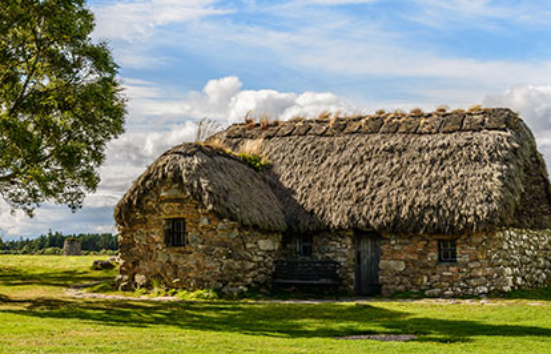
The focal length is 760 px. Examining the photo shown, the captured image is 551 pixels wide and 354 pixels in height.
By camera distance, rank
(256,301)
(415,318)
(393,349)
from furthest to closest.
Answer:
(256,301) → (415,318) → (393,349)

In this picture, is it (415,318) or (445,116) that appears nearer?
(415,318)

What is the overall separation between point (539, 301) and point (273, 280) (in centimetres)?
859

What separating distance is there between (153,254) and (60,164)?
454 centimetres

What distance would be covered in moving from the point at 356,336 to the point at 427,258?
10.2 meters

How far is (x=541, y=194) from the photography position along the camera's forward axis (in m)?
29.1

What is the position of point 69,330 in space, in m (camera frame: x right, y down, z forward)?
(-4.48, 3.36, 16.42)

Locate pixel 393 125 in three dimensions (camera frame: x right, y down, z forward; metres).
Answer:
(4.56, -2.00, 30.24)

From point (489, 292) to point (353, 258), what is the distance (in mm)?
4654

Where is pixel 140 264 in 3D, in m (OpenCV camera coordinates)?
(-4.75, 3.07, 26.67)

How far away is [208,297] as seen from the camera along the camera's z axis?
24.7 metres

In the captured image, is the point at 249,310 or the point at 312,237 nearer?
the point at 249,310

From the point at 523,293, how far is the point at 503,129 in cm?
639

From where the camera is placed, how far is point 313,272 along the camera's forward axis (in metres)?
26.8

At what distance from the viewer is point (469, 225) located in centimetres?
2524

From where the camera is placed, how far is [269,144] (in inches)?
1258

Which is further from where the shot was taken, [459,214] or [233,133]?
[233,133]

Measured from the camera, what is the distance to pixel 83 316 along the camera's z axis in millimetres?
20059

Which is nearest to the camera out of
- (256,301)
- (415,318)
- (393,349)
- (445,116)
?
(393,349)

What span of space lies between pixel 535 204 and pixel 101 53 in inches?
645

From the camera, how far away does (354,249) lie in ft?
89.9

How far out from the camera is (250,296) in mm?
25464

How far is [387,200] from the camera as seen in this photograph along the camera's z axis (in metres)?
26.7
